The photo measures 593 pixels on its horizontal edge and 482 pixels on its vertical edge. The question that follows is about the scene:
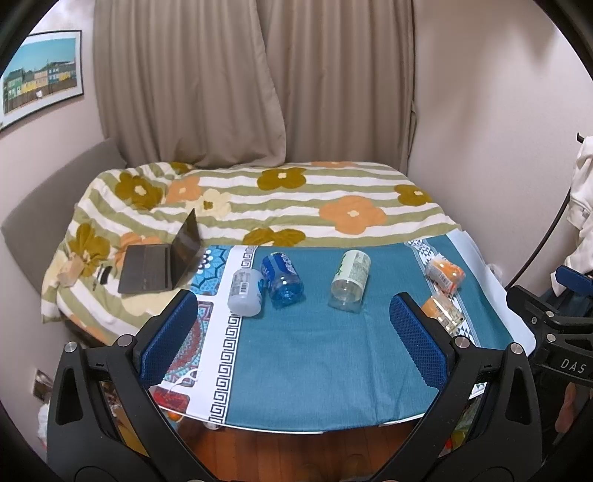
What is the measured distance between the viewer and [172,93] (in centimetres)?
113.9

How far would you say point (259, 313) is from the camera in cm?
40.2

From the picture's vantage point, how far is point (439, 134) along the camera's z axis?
1.05 meters

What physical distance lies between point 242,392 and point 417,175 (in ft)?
5.04

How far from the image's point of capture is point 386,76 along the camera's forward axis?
46.94 inches

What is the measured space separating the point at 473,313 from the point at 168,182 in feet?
5.08

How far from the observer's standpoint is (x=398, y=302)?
98 mm

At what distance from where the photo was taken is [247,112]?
4.107 feet

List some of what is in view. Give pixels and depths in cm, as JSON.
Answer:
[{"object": "blue cup", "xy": [282, 280], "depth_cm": 39.4}, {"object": "desk", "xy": [333, 370], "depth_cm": 30.7}, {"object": "bed", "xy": [259, 200], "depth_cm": 108.6}, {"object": "white cup", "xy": [245, 292], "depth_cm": 37.2}, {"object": "open laptop", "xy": [162, 260], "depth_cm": 78.8}, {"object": "pale green label", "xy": [351, 277], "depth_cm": 38.8}]

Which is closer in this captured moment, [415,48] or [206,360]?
[206,360]

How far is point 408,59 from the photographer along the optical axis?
1.06m

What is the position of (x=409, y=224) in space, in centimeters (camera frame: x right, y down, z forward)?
(48.7, -1.2, 88.2)

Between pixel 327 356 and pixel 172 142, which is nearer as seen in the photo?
pixel 327 356

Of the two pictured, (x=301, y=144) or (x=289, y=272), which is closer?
(x=289, y=272)

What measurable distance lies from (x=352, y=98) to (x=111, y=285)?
5.399 ft

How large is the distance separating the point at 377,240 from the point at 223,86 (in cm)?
121.3

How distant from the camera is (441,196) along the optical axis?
1.12 m

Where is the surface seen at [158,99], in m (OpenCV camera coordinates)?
(-0.881, -0.830, 1.120)
